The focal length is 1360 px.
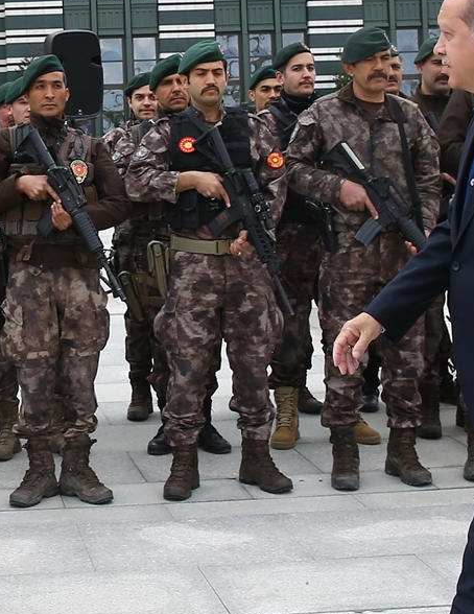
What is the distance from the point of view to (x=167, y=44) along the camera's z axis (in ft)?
146

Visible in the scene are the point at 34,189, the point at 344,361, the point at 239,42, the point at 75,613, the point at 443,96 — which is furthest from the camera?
the point at 239,42

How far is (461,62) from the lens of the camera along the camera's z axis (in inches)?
131

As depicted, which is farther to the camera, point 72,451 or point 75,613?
point 72,451

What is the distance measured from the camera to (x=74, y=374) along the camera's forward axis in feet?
21.6

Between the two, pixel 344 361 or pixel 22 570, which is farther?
pixel 22 570

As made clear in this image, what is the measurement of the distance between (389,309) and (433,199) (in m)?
3.43

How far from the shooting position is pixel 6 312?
657 cm

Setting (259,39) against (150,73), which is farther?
(259,39)

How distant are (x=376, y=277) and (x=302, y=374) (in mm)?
1390

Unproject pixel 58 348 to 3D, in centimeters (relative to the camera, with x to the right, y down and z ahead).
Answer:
(-86, 20, 661)

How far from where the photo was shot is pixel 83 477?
6.64 metres

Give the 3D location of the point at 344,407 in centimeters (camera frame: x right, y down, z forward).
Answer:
(53, 49, 670)

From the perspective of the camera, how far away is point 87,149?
22.0ft

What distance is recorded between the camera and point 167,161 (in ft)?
21.7

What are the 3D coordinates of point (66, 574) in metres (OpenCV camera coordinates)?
(-0.66, 1.04, 5.40)

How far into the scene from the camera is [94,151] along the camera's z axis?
6.75 metres

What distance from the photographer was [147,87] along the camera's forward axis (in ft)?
32.1

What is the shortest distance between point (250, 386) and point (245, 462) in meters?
0.43

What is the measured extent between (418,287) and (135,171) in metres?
3.24

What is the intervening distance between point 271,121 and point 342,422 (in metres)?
1.60

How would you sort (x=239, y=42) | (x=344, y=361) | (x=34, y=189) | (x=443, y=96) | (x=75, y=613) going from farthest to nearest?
(x=239, y=42) > (x=443, y=96) > (x=34, y=189) > (x=75, y=613) > (x=344, y=361)

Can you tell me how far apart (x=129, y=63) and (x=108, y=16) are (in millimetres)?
1688
